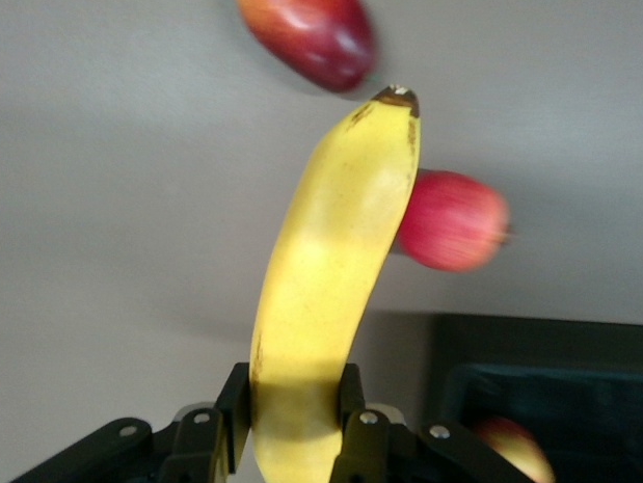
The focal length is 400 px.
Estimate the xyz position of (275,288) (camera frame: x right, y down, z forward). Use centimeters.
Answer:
(-1.5, 1.5, 13.0)

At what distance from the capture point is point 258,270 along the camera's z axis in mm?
365

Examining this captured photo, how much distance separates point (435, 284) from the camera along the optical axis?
0.363 m

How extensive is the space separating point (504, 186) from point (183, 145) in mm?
272

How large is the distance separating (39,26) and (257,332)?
341 mm

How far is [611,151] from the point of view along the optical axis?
32.6cm

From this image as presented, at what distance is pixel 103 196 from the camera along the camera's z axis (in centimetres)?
35.5

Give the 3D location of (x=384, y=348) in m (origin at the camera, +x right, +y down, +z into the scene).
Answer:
(0.060, 0.102, 0.382)

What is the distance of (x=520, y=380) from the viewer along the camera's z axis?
0.384m

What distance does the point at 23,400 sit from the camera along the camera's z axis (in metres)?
0.415

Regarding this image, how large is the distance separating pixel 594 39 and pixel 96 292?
1.552ft

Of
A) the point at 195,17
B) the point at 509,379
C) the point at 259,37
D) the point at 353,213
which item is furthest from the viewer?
the point at 509,379

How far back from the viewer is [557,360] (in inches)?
11.24

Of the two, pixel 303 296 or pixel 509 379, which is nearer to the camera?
pixel 303 296

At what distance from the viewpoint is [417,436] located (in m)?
0.113

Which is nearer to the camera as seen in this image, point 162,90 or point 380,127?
point 380,127

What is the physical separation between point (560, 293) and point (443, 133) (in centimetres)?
18.1

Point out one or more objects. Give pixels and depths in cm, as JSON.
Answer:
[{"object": "apple", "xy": [519, 446], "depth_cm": 34.1}, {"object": "box", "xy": [566, 357], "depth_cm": 29.0}, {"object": "banana", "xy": [332, 255], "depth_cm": 12.2}]
